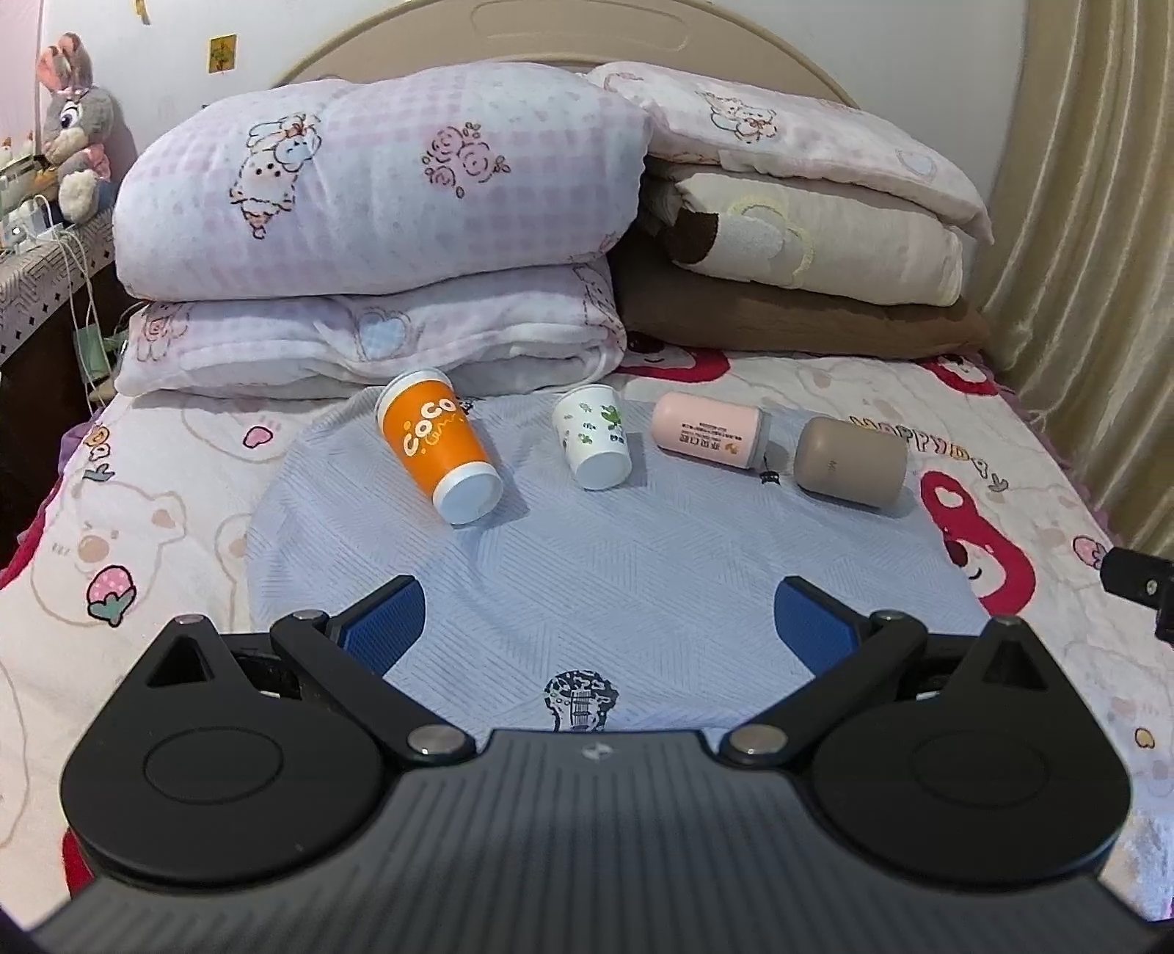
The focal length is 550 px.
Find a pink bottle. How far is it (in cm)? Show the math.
Position in the image: (695, 425)
Opposite edges: (652, 417), (767, 442)
Size in pixels = sqrt((767 - 652)^2 + (442 - 417)^2) = 118 px
Real size ≈ 11.4 cm
Distance from the camera = focal length * real size / size in pixels = 550 * 11.4 / 118 = 53.1 cm
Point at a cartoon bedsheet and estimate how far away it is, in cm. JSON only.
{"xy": [161, 492], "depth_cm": 44.5}
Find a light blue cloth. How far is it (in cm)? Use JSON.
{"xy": [625, 607], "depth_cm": 41.0}
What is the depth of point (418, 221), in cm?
48.1
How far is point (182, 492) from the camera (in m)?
0.452
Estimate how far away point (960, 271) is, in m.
0.681
